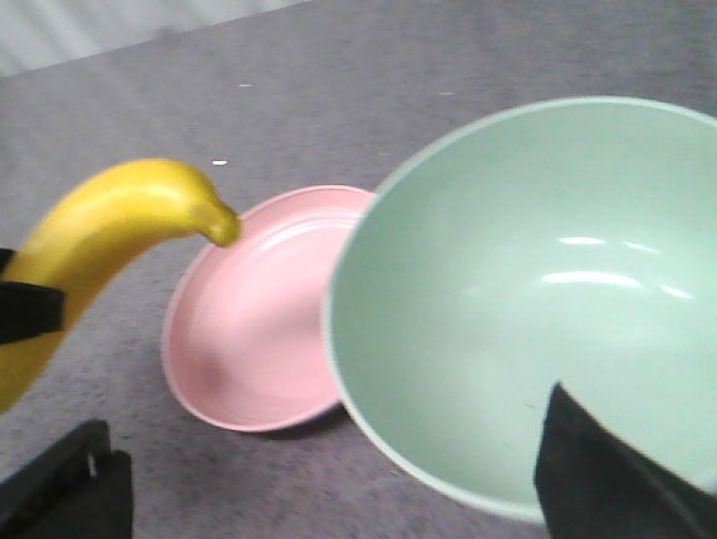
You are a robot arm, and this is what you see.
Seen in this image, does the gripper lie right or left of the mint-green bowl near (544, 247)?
Left

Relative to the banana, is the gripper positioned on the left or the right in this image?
Right

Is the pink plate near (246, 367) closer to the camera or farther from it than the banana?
Farther

